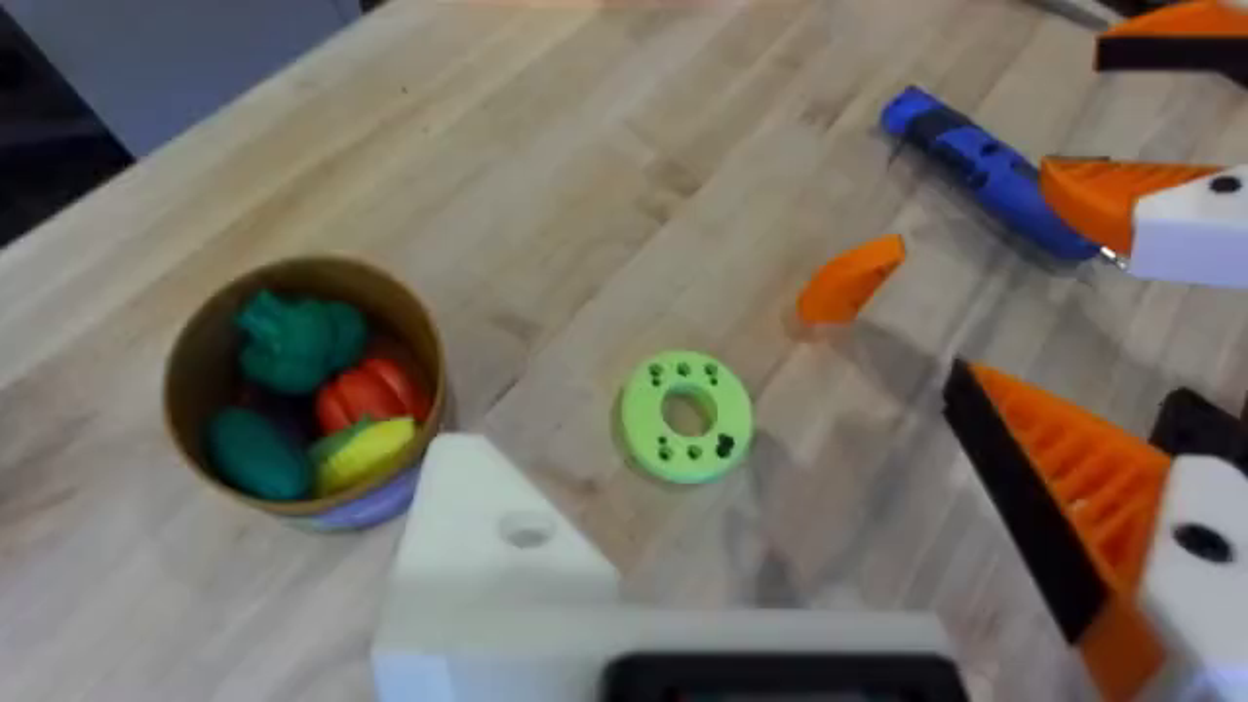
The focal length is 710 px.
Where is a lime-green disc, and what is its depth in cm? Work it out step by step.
Position in the image: (683, 459)
Edge pixels: (617, 417), (751, 417)
Apparent size = 751 - 617 = 134 px
Real size ≈ 9.0 cm
Depth = focal length × real size / apparent size = 710 × 9.0 / 134 = 47.7 cm
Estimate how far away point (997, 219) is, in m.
0.60
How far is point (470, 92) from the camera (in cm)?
58.5
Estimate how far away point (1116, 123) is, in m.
0.67
